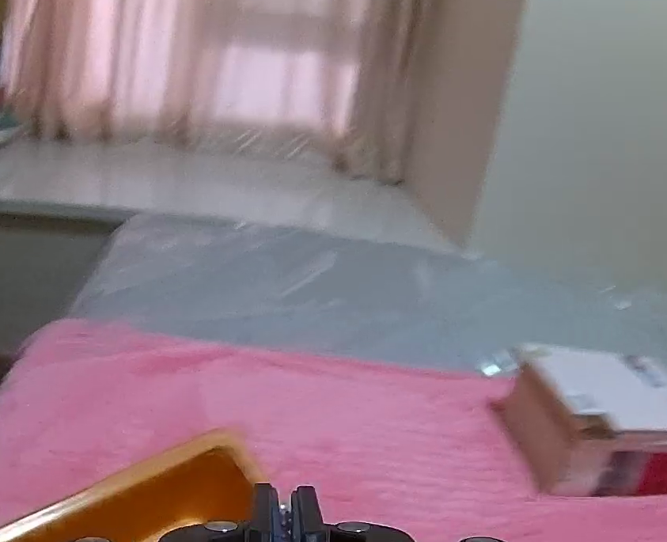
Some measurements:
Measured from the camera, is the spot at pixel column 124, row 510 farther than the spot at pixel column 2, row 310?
Nope
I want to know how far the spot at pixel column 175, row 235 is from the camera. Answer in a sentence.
It's 103.2 cm away.
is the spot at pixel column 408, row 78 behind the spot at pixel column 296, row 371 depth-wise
Yep
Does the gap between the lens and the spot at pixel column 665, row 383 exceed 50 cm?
Yep
